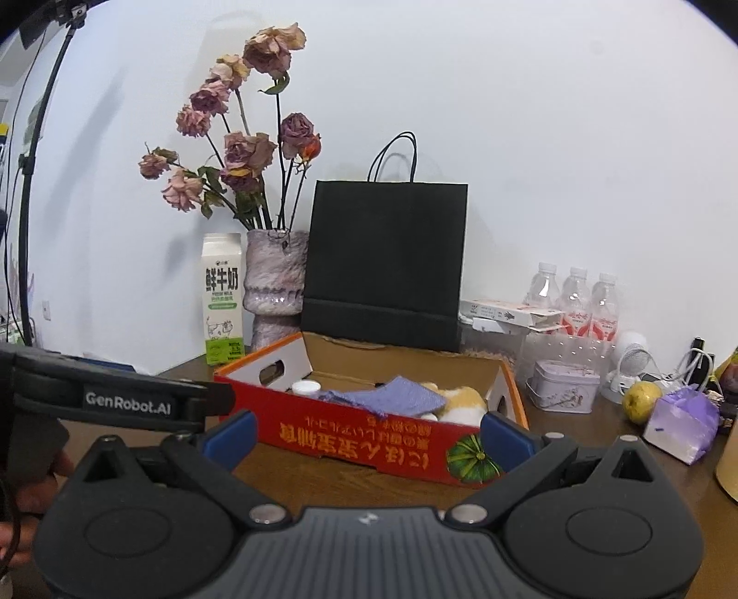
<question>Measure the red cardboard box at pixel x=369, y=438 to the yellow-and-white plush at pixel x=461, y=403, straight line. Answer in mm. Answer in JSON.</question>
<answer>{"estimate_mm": 117}</answer>
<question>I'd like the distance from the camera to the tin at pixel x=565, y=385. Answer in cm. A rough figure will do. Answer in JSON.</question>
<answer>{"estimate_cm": 45}</answer>
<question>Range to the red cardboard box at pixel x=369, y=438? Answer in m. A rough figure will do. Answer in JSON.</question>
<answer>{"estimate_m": 0.31}</answer>
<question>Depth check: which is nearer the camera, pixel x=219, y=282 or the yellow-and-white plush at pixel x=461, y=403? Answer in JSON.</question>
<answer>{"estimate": "yellow-and-white plush at pixel x=461, y=403"}</answer>
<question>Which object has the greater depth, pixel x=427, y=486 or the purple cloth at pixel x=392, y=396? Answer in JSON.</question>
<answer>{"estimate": "purple cloth at pixel x=392, y=396"}</answer>
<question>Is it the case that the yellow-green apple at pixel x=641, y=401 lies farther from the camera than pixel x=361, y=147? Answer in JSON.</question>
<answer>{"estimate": false}</answer>
